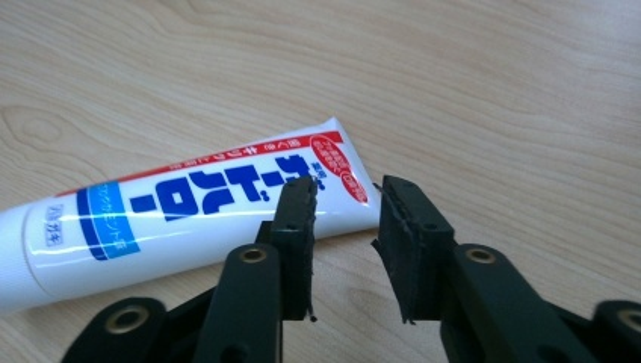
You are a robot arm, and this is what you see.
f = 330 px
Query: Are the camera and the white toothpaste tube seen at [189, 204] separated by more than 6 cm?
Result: Yes
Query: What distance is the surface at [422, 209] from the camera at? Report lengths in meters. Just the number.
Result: 0.082
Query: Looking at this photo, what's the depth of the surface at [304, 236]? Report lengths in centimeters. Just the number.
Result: 7.4
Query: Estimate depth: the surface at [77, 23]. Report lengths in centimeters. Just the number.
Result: 22.0
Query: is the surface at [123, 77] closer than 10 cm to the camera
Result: No
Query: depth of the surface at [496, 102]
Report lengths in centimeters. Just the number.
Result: 18.1
